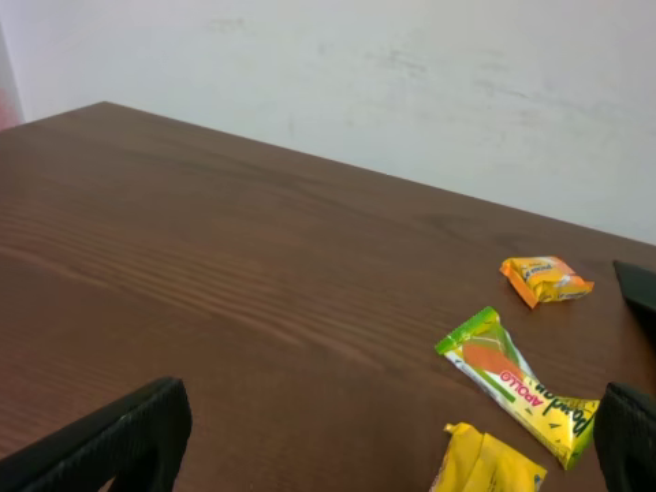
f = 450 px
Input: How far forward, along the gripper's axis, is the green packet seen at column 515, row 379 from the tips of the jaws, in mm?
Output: 163 millimeters
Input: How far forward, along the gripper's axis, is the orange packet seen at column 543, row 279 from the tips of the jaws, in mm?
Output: 297 millimeters
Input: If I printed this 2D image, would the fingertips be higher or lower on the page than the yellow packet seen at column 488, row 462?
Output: higher
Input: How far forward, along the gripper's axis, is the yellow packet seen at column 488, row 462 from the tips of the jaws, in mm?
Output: 97 millimeters
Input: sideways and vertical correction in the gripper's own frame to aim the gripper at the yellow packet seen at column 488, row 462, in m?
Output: 0.055 meters right / 0.143 meters down
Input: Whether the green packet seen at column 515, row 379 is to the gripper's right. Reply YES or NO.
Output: YES
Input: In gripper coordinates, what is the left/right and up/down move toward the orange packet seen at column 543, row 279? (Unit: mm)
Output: 146 millimeters right / 143 millimeters down
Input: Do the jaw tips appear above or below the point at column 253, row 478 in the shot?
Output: above
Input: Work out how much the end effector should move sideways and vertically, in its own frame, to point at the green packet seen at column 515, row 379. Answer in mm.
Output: 86 millimeters right / 144 millimeters down
